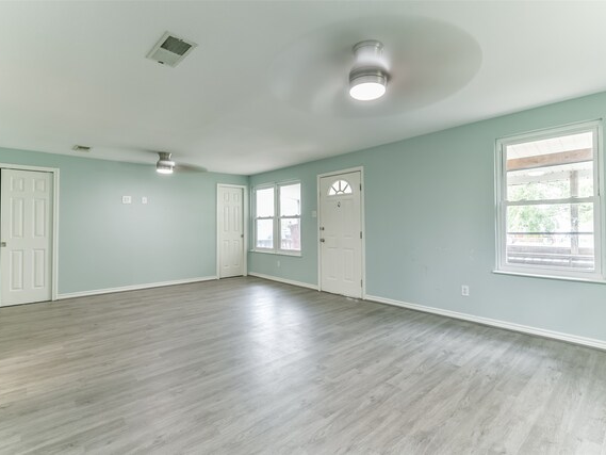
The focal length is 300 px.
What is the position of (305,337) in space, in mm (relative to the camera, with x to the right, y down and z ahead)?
(25, 1179, 3252)

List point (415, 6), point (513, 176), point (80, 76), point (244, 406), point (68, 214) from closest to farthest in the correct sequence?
point (415, 6) < point (244, 406) < point (80, 76) < point (513, 176) < point (68, 214)

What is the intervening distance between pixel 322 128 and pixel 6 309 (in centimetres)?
518

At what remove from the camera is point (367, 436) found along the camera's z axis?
5.68ft

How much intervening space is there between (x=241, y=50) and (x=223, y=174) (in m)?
5.00

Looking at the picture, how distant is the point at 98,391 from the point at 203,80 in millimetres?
2524

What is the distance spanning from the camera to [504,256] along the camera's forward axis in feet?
11.3

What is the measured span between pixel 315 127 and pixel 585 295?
3.32 metres

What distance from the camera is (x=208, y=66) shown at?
2.31m

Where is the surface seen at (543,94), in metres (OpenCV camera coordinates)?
(2.29, -1.27, 2.84)

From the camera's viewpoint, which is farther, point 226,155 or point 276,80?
point 226,155

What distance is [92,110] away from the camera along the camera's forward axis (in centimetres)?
318

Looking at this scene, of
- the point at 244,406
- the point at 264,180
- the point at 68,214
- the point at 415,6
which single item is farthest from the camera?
the point at 264,180

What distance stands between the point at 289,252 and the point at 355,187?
212 cm

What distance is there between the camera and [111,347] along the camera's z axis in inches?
119

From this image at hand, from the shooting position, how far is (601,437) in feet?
5.55

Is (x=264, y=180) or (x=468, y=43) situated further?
(x=264, y=180)

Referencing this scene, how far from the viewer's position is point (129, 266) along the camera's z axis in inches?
224

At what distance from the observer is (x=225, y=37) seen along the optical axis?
1.96 m

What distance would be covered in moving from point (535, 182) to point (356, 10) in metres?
2.78

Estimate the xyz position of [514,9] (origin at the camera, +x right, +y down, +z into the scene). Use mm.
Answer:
(1224, -1259, 1725)

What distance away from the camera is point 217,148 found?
477cm

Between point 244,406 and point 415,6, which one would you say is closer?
point 415,6
